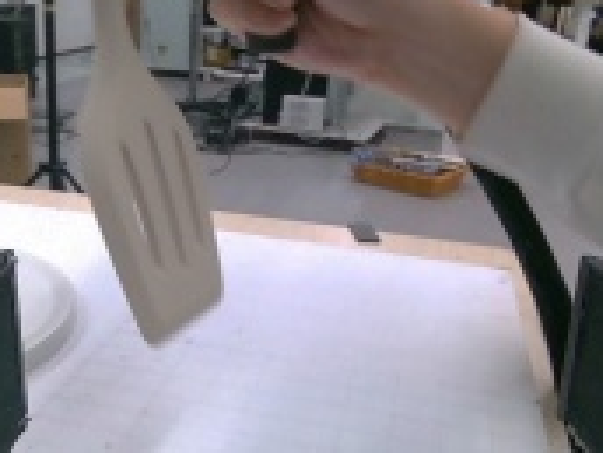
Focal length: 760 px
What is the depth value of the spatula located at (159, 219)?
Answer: roughly 10.8 inches
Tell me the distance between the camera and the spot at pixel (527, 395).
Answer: roughly 16.5 inches
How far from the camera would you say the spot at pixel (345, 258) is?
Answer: roughly 23.1 inches
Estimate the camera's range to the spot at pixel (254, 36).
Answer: roughly 14.4 inches
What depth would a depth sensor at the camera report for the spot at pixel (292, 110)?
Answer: roughly 140.7 inches
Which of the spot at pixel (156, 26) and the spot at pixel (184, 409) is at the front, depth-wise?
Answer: the spot at pixel (184, 409)
